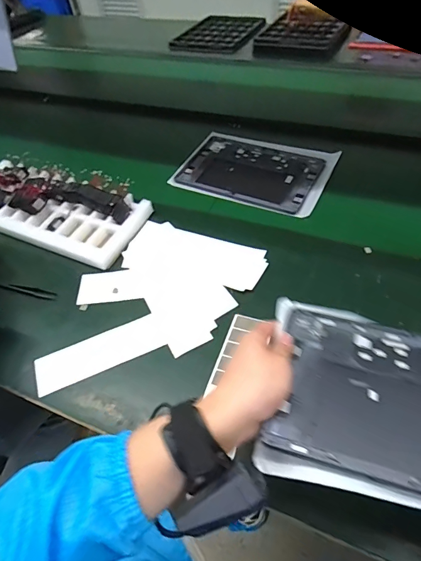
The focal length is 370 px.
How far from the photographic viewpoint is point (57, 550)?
25.8cm

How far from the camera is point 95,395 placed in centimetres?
47.1

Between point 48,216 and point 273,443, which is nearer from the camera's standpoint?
point 273,443

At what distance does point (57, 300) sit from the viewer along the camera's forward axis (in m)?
0.574

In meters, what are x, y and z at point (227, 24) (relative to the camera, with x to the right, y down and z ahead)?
(0.061, -0.904, 1.312)

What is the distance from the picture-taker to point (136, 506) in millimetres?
281

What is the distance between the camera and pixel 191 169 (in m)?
0.756

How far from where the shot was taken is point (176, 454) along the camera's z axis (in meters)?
0.282

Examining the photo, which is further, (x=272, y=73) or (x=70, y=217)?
(x=272, y=73)

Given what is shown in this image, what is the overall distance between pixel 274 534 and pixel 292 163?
2.977ft

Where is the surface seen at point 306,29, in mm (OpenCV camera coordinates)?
(300, -788, 1164)

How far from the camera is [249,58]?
115.7 cm

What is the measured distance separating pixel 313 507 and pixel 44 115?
3.756ft

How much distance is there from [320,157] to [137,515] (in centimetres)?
68.5

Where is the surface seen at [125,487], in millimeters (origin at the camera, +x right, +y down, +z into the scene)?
(-64, 157, 280)

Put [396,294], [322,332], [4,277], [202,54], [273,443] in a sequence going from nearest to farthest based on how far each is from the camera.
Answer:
[273,443] → [322,332] → [396,294] → [4,277] → [202,54]

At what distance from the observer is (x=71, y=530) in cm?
26.1

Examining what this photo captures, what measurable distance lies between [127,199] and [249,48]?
2.679 ft

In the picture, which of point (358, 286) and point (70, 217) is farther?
point (70, 217)

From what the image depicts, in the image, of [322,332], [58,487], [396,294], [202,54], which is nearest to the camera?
[58,487]

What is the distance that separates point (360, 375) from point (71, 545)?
10.98 inches

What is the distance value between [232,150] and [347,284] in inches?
15.82

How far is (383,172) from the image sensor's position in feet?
2.474
